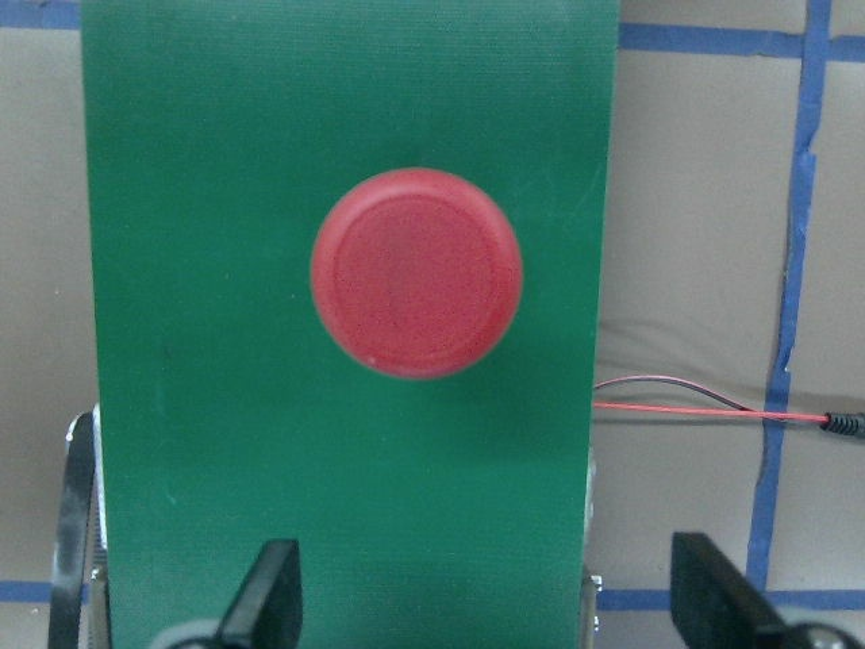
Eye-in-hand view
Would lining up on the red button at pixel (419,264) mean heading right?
No.
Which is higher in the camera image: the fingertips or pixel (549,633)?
The fingertips.
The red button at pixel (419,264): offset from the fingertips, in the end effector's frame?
Left by 0.016 m, up by 0.073 m and forward by 0.008 m.
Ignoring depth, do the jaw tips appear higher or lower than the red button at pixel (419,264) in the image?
Lower.
